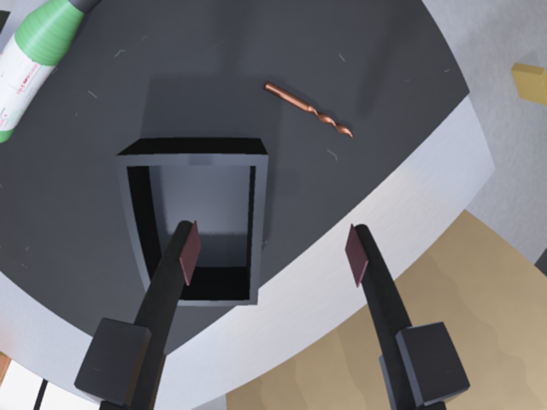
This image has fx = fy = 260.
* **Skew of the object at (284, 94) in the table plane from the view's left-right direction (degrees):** 29
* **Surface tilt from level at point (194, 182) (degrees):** 0
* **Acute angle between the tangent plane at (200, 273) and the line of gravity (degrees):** 0
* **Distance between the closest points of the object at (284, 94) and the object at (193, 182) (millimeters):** 34
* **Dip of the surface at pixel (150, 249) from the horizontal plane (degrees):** 90
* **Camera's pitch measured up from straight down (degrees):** 29
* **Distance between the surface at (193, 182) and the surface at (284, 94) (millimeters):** 96
